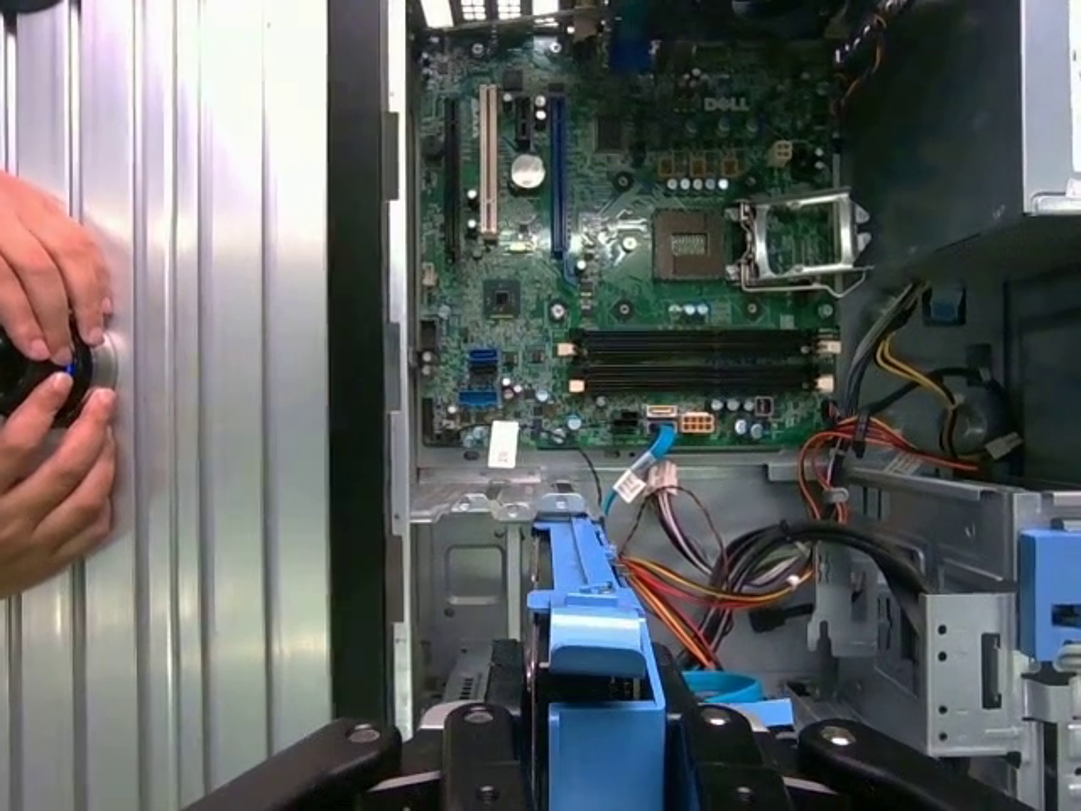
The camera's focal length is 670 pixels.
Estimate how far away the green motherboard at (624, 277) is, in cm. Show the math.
Real size ~ 22.0 cm
Endpoints: (624, 75), (624, 445)
Apparent size = 445 - 75 = 370 px
Depth = focal length * real size / apparent size = 670 * 22.0 / 370 = 39.8 cm
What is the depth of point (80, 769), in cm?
40.6
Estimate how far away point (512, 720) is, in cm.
10.8
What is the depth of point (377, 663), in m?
0.23
